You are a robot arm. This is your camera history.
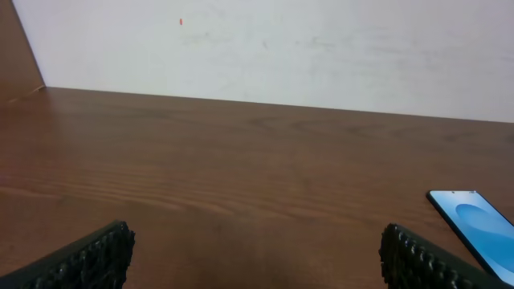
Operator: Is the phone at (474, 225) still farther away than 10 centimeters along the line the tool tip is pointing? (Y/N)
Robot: Y
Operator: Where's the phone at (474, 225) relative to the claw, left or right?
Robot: right
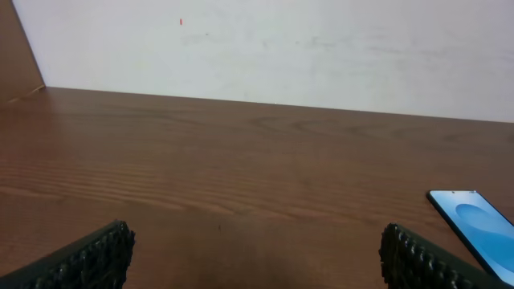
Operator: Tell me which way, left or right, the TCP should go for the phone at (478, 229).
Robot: right
